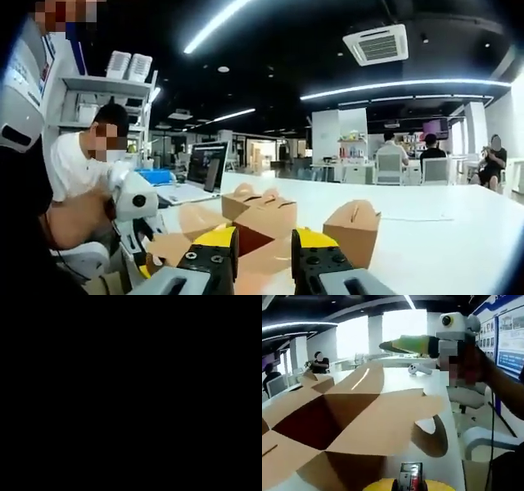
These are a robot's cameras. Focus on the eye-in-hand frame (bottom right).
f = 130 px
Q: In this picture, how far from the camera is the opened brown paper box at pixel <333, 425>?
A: 0.178 m
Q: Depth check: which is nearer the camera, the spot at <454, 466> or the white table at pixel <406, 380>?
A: the spot at <454, 466>
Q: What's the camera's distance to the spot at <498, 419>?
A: 1.461 m
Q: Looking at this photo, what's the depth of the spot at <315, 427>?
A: 0.152 m
